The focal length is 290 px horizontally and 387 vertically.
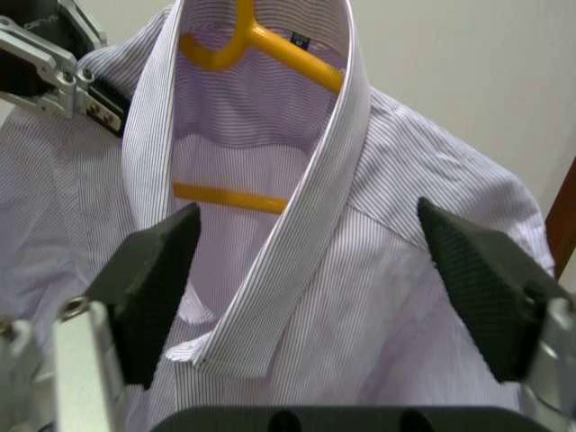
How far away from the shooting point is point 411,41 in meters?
0.59

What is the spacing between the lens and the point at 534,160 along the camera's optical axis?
0.57 m

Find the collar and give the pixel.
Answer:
(271, 260)

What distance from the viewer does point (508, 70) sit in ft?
1.84

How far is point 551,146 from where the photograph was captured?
1.849ft

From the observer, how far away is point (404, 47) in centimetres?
59.0

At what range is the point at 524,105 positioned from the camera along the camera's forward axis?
563 millimetres

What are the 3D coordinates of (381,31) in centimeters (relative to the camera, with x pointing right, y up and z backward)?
(19.6, 28.7, -59.4)

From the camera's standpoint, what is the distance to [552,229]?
1.929 feet

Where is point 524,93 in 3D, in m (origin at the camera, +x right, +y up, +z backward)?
(0.464, 0.183, -0.560)

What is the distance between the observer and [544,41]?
54.2 centimetres

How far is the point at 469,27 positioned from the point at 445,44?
0.151ft

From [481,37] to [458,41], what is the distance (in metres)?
0.04

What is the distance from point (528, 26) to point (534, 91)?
0.09m
